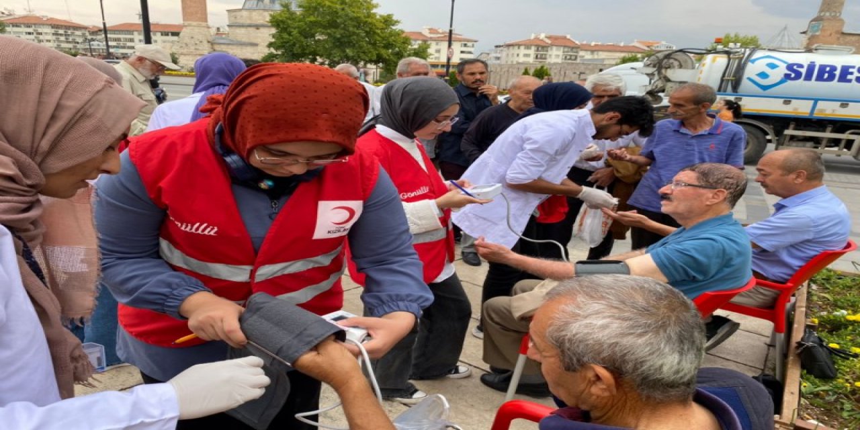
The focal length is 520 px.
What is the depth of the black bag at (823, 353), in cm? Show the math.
Edge pixels: (806, 329), (859, 357)
Actual span ≈ 32.3 cm
Apparent span = √((859 - 806)² + (357 - 329)²) = 60 px
Depth = focal length × actual span / apparent span = 520 × 32.3 / 60 = 279.9 cm
